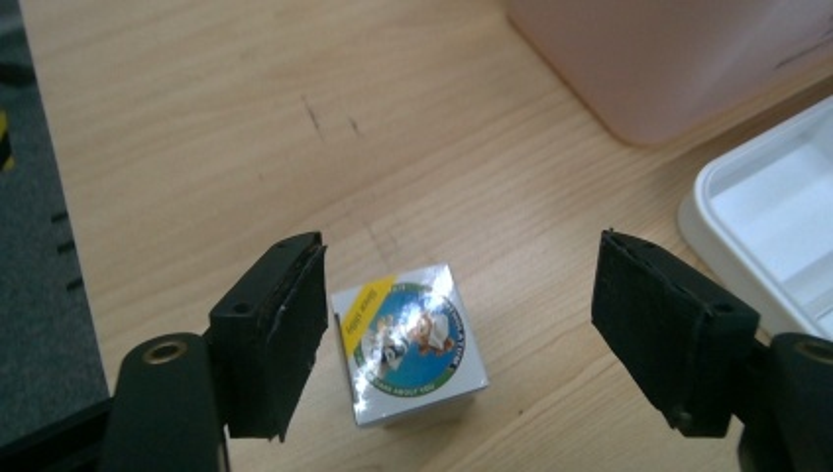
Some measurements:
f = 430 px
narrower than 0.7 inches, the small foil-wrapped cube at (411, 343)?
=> No.
